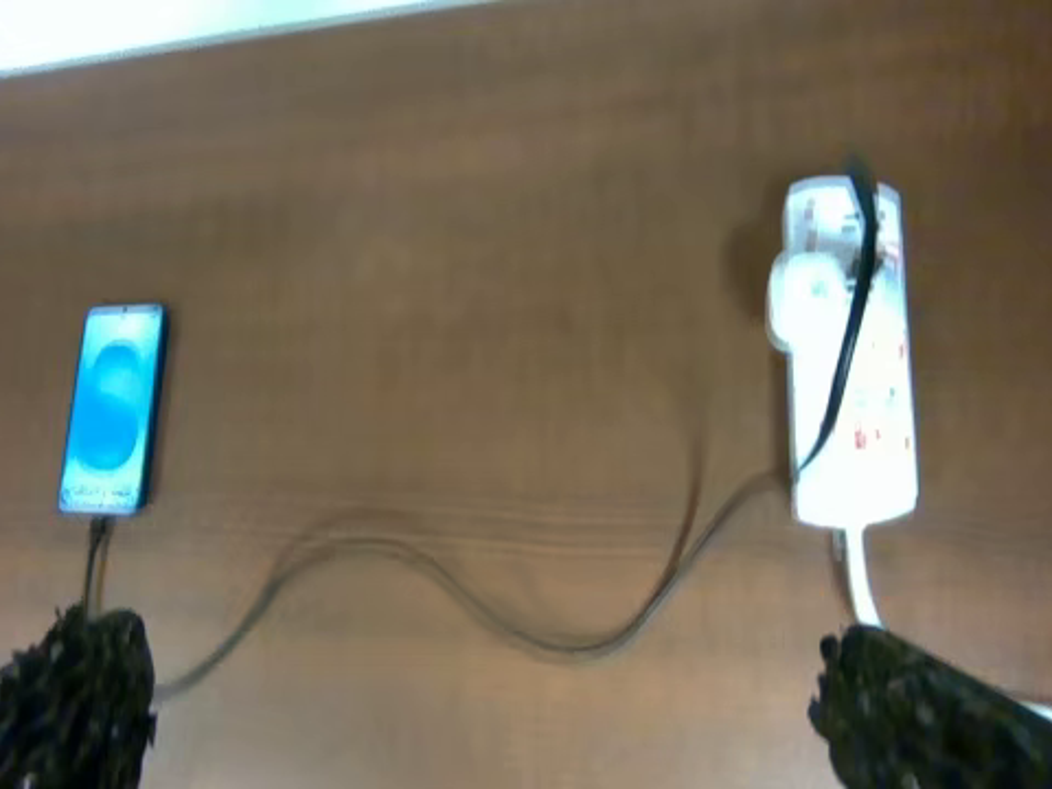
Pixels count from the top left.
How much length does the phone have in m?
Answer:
~0.163 meters
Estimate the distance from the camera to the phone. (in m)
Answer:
~0.558 meters
